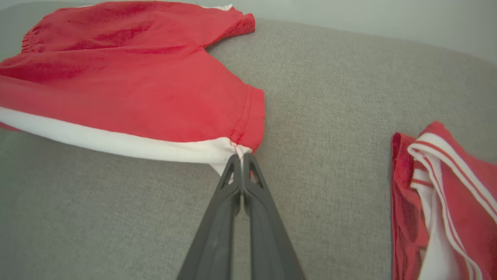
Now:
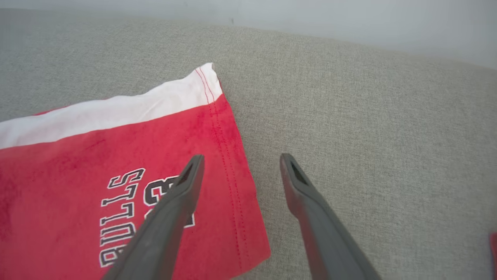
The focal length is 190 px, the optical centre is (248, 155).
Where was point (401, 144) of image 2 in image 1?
[330, 81]
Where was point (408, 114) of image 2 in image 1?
[340, 65]
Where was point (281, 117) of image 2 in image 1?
[249, 62]
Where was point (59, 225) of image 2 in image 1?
[95, 110]
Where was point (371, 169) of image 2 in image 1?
[305, 93]
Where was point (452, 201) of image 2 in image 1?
[362, 115]
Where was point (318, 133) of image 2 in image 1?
[273, 72]
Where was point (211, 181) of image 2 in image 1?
[196, 92]
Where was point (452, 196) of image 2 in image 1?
[363, 112]
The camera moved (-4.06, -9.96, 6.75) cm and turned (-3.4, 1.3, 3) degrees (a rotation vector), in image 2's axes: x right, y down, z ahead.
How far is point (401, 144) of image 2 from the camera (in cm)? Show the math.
Same point in image 1: (330, 81)
Lens distortion: small
Without the rotation = (330, 81) rotated by (3.4, -1.3, -3) degrees = (323, 64)
Shift in y = 64 − 144 = -80 px
Pixels from centre = 64 − 155 = -91 px
Depth = (focal length × move down − pixels from centre × move ahead) / shift = (190 × (-9.96) − (-91) × 6.75) / (-80) = (-1892.4 − (-614.25)) / (-80) = -1278.15 / (-80) = 16.0 cm
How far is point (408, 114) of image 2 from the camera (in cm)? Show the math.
Same point in image 1: (340, 65)
Lens distortion: small
Without the rotation = (340, 65) rotated by (3.4, -1.3, -3) degrees = (332, 47)
Shift in x = 332 − 408 = -76 px
Pixels from centre = 332 − 248 = 84 px
Depth = (focal length × move right − pixels from centre × move ahead) / shift = (190 × (-4.06) − 84 × 6.75) / (-76) = (-771.4 − 567) / (-76) = -1338.4 / (-76) = 17.6 cm
